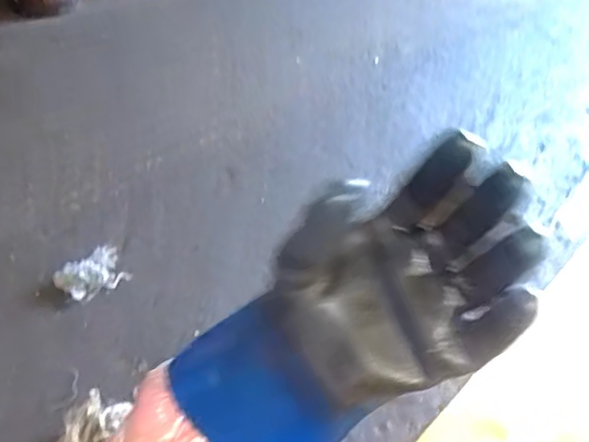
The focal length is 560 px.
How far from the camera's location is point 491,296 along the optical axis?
0.256 meters

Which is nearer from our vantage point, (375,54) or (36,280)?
(36,280)

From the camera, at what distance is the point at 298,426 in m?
0.317

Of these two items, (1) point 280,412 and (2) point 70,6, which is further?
(2) point 70,6

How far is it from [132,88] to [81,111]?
0.510 feet

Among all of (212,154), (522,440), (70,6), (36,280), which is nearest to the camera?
(522,440)

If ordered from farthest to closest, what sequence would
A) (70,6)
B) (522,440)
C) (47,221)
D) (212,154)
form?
(70,6), (212,154), (47,221), (522,440)

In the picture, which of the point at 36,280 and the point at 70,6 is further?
the point at 70,6

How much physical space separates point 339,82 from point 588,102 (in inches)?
32.75

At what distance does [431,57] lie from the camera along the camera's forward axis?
6.425 feet

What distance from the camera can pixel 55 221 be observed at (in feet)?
4.084

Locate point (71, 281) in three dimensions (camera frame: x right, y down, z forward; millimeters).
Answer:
(-429, 117, 1100)

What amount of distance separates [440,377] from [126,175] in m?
1.191

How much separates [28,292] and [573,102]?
1690 mm

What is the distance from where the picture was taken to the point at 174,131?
1526 millimetres

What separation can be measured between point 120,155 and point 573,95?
1.470 m

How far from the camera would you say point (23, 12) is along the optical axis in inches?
66.81

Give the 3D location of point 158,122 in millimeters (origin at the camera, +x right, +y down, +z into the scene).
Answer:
(-365, -264, 1548)

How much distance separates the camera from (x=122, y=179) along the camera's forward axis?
1.338m

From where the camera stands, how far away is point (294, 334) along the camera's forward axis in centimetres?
30.5

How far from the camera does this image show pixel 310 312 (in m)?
0.297

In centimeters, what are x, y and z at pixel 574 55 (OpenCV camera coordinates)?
(104.6, -61.5, 204.1)

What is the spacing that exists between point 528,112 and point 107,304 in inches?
53.89
